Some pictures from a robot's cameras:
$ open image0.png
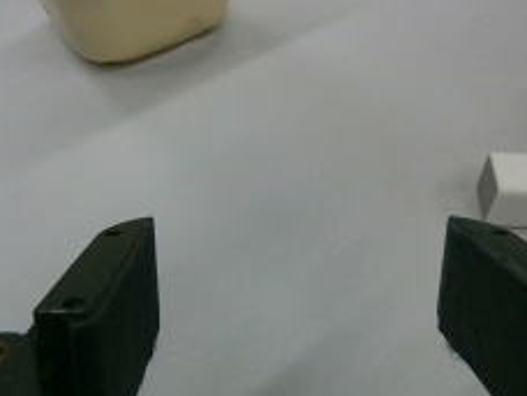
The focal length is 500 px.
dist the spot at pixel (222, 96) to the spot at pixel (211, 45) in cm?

Around 4.3 cm.

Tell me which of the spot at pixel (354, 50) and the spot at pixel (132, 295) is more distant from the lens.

The spot at pixel (354, 50).

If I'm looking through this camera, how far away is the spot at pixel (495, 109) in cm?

Around 22.3 cm.

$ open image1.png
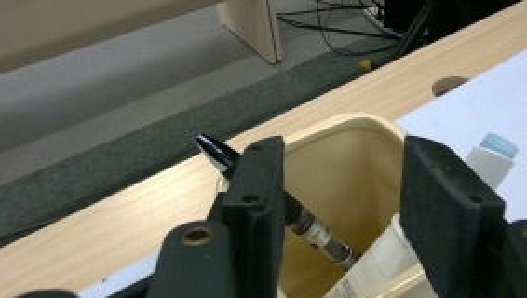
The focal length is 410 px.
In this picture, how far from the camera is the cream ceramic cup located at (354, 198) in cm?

Around 20.4 cm.

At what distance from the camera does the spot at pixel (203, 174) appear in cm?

Around 36.8 cm.

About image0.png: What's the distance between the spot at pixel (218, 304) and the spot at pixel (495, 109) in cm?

Around 15.1 cm.

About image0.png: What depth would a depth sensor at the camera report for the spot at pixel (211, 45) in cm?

Around 26.3 cm.

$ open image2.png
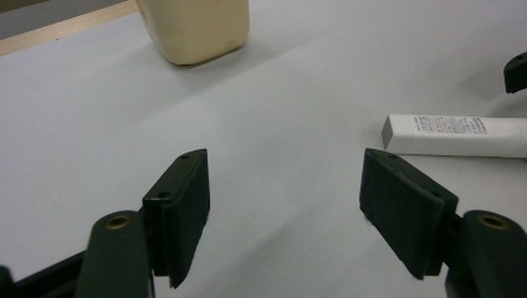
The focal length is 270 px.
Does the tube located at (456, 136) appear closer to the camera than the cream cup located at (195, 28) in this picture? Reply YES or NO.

YES.

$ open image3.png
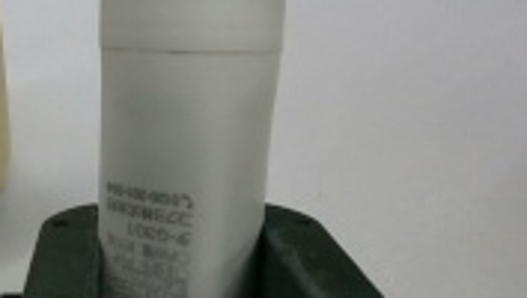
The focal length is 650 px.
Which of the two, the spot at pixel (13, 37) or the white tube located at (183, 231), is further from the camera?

The spot at pixel (13, 37).

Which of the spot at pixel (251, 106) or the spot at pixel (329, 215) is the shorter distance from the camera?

The spot at pixel (251, 106).

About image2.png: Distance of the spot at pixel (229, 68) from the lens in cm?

Around 24.8 cm.

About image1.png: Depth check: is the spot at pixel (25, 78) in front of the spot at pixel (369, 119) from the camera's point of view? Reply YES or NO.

NO.

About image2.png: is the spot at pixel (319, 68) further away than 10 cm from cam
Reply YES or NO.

YES.

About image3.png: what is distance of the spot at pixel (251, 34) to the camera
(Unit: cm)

Around 8.5 cm.

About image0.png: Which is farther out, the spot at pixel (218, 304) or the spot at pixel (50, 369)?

The spot at pixel (218, 304).

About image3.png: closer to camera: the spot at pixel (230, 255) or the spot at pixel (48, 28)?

The spot at pixel (230, 255).

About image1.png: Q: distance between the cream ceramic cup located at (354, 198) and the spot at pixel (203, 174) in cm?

Around 19.1 cm.

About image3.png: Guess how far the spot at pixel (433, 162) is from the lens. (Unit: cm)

Around 32.2 cm.

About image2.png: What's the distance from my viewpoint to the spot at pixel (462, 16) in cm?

Around 29.8 cm.

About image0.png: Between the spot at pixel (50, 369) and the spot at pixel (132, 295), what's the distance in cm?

Around 1.9 cm.

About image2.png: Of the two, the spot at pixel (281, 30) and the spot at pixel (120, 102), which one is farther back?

The spot at pixel (281, 30).

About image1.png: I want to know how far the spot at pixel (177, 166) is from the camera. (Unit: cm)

Around 38.1 cm.

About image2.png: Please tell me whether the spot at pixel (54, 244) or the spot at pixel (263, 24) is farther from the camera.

The spot at pixel (263, 24).

